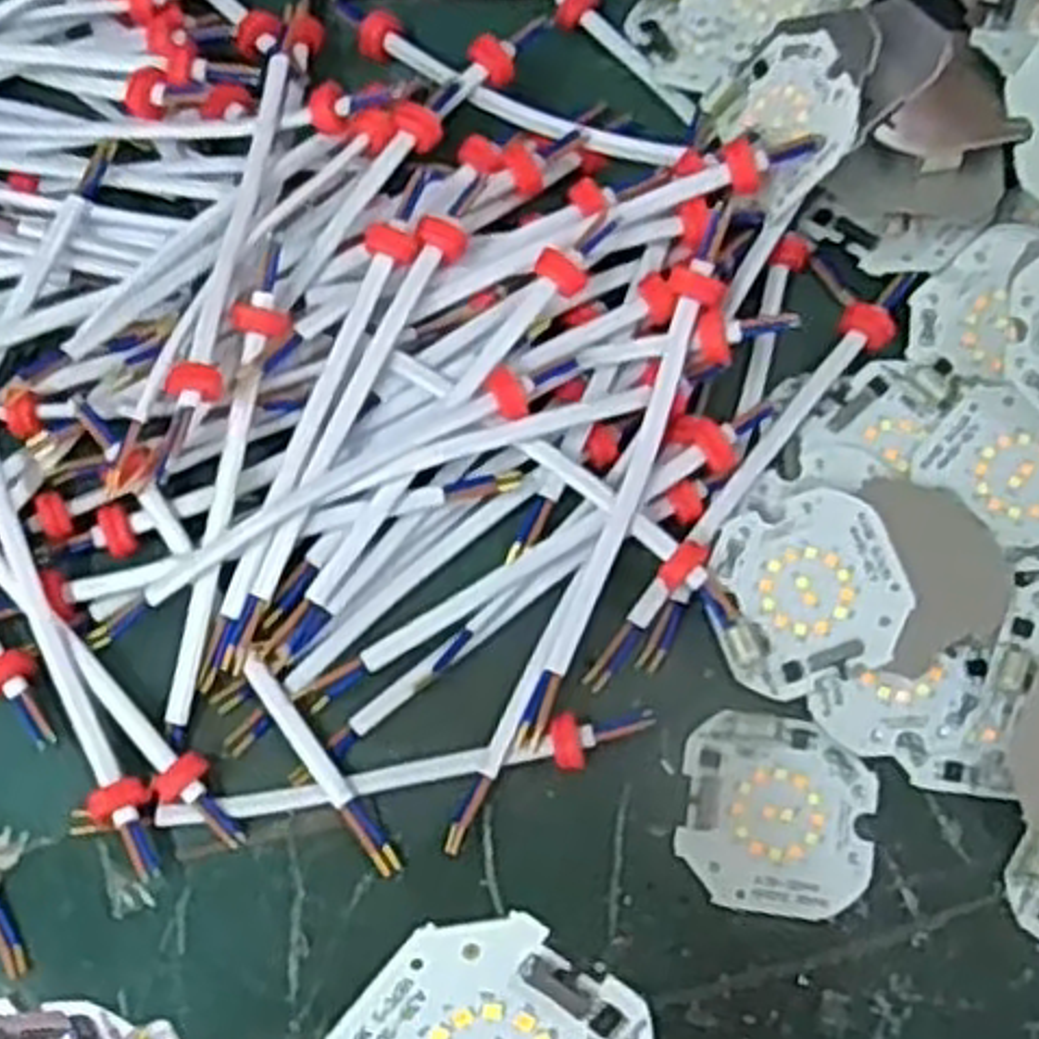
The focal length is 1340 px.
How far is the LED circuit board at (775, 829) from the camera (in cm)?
32.5
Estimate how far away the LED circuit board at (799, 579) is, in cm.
33.1
